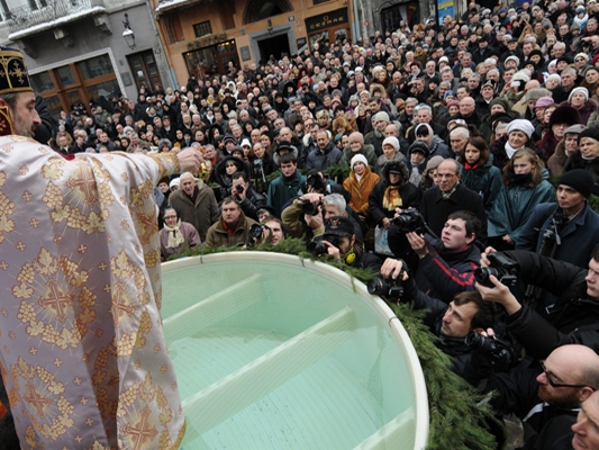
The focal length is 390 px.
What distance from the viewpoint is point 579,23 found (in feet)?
28.3

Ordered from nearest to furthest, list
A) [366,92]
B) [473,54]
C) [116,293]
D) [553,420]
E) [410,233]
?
[116,293] → [553,420] → [410,233] → [366,92] → [473,54]

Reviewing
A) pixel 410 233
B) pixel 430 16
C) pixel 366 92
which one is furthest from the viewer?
pixel 430 16

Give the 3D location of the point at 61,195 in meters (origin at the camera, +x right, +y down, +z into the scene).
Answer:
(-0.78, -0.10, 1.27)

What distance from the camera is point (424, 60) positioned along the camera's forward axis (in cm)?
1049

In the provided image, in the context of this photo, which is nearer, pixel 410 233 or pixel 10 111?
pixel 10 111

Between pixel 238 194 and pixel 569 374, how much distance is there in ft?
10.7

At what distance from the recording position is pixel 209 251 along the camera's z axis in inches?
107

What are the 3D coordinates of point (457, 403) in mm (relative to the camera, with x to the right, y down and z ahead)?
(538, 606, 1343)

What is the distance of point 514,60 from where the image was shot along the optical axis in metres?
7.02

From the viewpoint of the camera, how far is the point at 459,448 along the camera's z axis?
3.97 feet

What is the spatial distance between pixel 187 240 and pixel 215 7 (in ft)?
56.4

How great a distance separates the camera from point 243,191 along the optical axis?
421 cm

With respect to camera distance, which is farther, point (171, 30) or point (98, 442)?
point (171, 30)

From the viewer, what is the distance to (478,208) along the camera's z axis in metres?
3.28

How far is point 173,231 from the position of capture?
13.2ft

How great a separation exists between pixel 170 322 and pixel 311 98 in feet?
27.4

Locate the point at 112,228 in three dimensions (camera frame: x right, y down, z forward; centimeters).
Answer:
(-61, 1, 127)

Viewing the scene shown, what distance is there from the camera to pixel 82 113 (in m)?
14.8

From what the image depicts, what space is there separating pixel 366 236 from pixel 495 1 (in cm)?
1710

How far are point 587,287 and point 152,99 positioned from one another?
1379 cm

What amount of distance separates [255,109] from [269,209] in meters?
6.83

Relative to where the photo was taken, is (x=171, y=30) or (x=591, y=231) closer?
(x=591, y=231)
